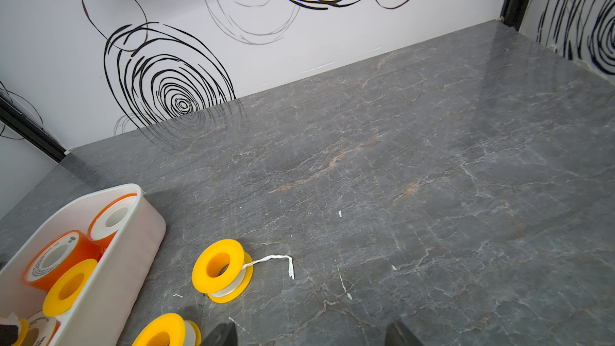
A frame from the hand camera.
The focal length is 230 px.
(1) Sweeping right in the camera image, does the gripper travel away from or toward the yellow roll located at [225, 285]?
1: away from
2: toward
Solution: 1
(2) In the camera image, does the yellow roll fail to be on the gripper's left?
1: no
2: yes
Solution: 1
